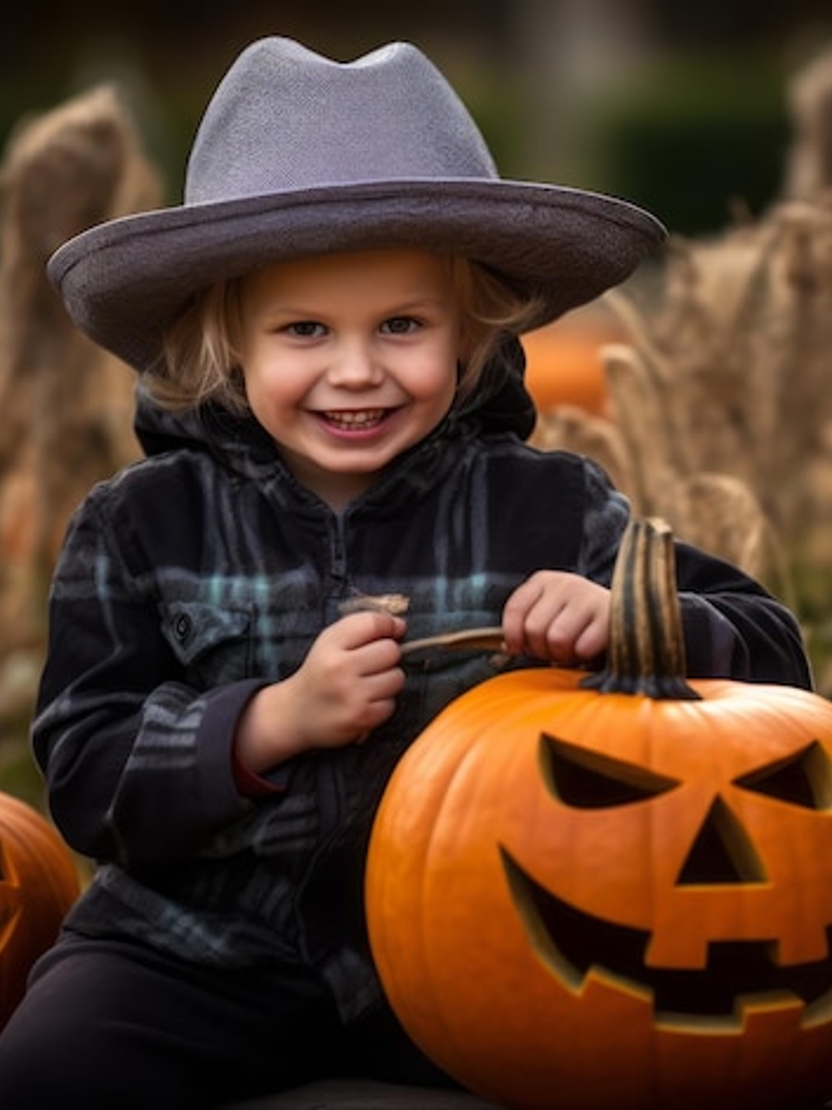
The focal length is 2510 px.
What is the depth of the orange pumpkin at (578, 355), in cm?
677.7
